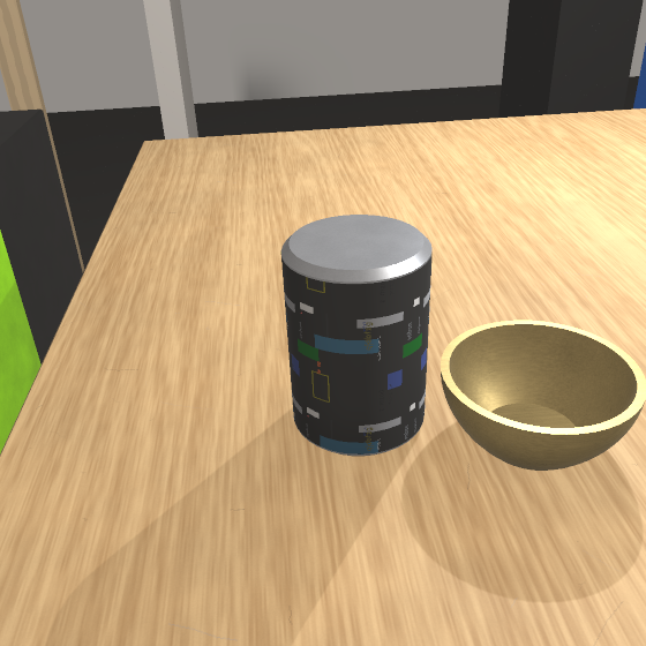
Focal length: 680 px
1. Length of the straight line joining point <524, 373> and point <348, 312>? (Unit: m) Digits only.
0.136
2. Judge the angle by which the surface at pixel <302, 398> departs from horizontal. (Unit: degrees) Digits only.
90
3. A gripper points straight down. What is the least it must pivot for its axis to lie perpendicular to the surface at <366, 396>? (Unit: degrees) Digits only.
90
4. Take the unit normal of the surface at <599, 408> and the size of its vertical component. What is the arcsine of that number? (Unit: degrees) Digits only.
35
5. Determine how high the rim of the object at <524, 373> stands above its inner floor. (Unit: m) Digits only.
0.041
